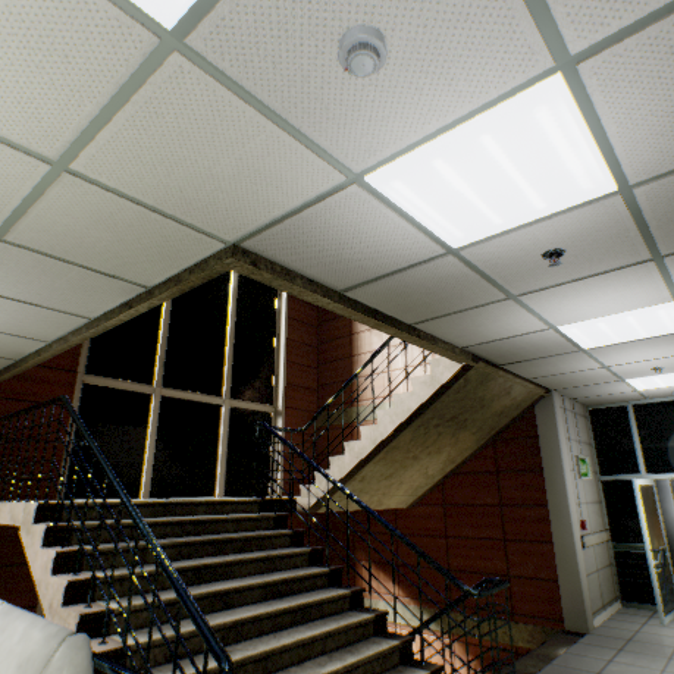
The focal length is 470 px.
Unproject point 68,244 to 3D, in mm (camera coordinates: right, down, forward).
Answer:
(-1675, -578, 2965)

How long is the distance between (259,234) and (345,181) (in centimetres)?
72

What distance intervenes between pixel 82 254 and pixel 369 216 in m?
1.89

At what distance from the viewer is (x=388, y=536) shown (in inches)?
336

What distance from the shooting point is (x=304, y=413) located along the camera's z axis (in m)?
10.2

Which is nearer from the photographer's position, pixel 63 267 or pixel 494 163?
pixel 494 163

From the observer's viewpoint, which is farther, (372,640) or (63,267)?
(372,640)

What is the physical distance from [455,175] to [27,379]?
21.0 feet

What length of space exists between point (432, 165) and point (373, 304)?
5.77 feet

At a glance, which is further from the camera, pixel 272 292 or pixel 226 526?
pixel 272 292

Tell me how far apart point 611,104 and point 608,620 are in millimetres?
7622

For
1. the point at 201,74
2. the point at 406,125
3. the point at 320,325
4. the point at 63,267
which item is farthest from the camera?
the point at 320,325

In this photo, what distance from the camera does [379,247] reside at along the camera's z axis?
118 inches

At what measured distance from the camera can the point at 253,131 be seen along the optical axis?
2.05m

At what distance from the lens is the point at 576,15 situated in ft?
5.06

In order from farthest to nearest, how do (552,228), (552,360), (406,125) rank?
(552,360)
(552,228)
(406,125)

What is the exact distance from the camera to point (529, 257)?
3140 mm

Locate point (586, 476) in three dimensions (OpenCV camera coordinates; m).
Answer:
(4.08, 2.28, 7.59)

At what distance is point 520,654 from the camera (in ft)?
21.9

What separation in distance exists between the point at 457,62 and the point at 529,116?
1.47 ft

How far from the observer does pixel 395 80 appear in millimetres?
1790

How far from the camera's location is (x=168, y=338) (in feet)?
27.2

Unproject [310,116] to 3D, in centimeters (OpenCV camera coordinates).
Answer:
(-11, -92, 197)
